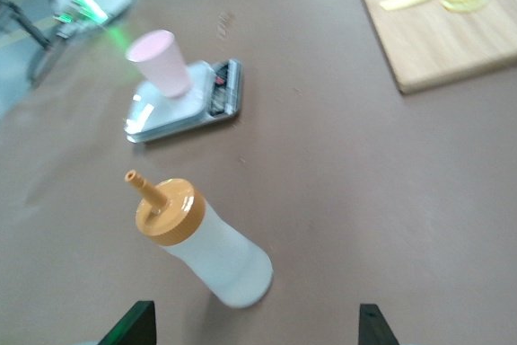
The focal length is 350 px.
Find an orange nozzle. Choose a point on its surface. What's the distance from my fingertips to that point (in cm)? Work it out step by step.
Where the fingertips would meet: pixel (260, 310), depth: about 16.4 cm
Orange nozzle: pixel (146, 189), depth: about 25.3 cm
Ahead = object depth - fingertip depth = 25.3 - 16.4 = 8.9 cm
Right of the fingertips: about -8.9 cm
Down from the fingertips: about -5.6 cm
Distance = sqrt(ahead^2 + right^2 + down^2) = sqrt(8.9^2 + (-8.9)^2 + (-5.6)^2) = 13.8 cm
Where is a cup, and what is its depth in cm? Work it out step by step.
Location: (156, 54)
Edges: (141, 37), (190, 86)
Size in pixels = sqrt((190 - 141)^2 + (86 - 37)^2) = 69 px
True size: about 10.9 cm
Distance = focal length * true size / size in pixels = 350 * 10.9 / 69 = 55.3 cm
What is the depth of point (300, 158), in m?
0.47
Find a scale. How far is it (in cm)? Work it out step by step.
Location: (156, 117)
Edges: (128, 114), (240, 83)
Size in pixels = sqrt((240 - 128)^2 + (114 - 83)^2) = 116 px
True size: about 20.4 cm
Distance = focal length * true size / size in pixels = 350 * 20.4 / 116 = 61.6 cm
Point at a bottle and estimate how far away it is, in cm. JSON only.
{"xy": [176, 217], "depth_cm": 25.6}
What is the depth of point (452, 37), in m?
0.48
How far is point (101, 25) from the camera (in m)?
0.99
